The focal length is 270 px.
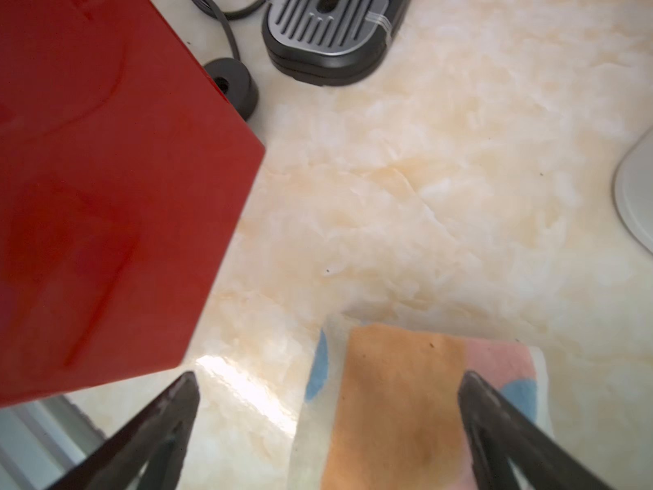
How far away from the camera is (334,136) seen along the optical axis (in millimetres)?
232

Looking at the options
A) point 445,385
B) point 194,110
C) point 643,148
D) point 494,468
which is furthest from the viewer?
point 643,148

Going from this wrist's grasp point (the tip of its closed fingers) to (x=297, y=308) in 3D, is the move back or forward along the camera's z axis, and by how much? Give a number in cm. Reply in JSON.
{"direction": "forward", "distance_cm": 11.1}

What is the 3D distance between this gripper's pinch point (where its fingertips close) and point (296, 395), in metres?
0.11

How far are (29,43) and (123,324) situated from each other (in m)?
0.12

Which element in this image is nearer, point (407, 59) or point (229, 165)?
point (229, 165)

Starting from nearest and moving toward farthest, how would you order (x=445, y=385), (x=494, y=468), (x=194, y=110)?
1. (x=494, y=468)
2. (x=445, y=385)
3. (x=194, y=110)

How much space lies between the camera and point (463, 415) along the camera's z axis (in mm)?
98

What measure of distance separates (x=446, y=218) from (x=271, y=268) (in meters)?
0.14

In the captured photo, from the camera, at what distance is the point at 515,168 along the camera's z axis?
0.20 m

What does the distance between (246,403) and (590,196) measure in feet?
0.92

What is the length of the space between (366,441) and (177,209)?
160mm

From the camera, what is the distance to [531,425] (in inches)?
2.81

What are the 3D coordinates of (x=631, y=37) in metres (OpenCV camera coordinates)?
(0.242, -0.153, 0.210)

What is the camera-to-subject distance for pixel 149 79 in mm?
130

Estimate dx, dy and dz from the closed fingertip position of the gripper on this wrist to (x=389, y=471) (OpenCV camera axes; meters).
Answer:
(0.029, 0.052, 0.036)

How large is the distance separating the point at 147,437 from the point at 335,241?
15.9cm

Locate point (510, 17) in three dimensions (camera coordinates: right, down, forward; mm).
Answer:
(160, -184, 229)

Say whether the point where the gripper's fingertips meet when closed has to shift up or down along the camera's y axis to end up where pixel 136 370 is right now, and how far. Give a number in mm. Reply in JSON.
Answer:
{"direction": "down", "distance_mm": 26}

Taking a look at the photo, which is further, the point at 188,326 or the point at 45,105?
the point at 188,326

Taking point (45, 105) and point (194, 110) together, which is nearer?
point (45, 105)

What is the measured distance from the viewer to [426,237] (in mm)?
204

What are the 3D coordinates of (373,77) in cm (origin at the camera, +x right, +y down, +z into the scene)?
(4.2, -13.9, 23.8)

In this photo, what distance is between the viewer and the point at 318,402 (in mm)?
152

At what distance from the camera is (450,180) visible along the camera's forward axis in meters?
0.21

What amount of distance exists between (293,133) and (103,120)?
146 mm

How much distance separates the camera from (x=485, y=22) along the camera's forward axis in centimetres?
23.2
